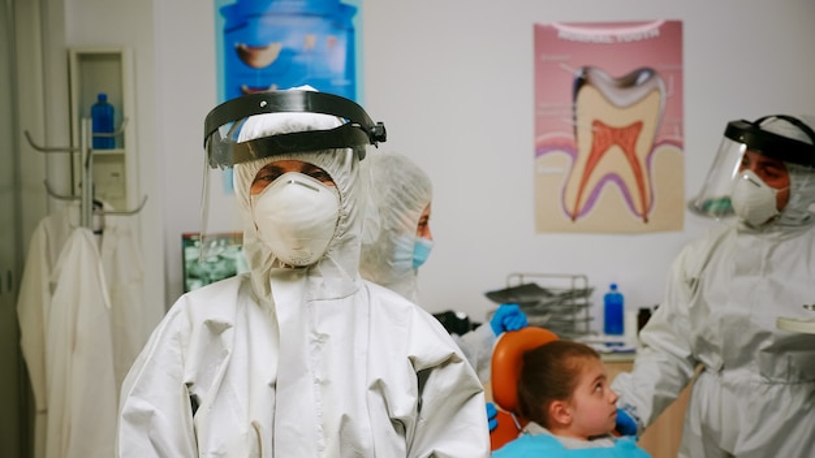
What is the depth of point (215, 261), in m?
3.405
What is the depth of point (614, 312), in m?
3.594
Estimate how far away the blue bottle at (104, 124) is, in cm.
327.9
